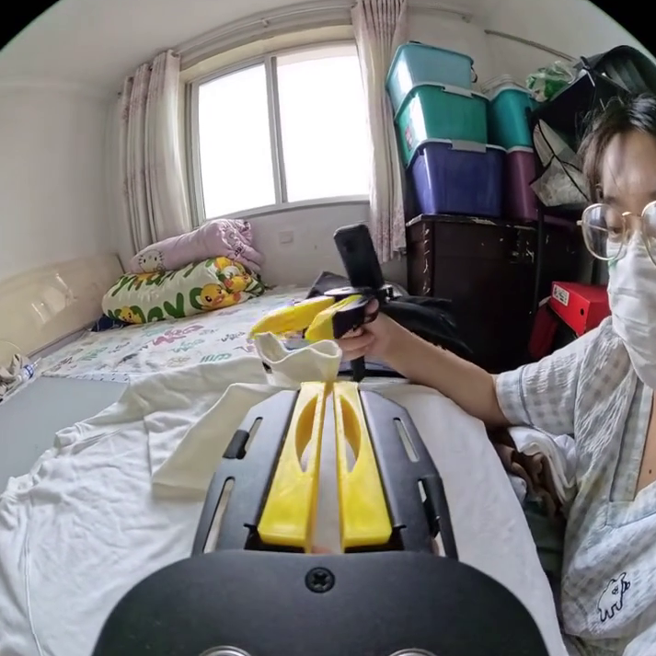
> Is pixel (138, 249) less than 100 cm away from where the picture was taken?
No.
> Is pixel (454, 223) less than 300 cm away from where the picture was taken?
Yes.
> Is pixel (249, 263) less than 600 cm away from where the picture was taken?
Yes.
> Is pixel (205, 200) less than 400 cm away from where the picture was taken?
Yes.
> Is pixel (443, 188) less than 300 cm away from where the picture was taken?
Yes.
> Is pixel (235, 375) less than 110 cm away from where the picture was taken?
Yes.
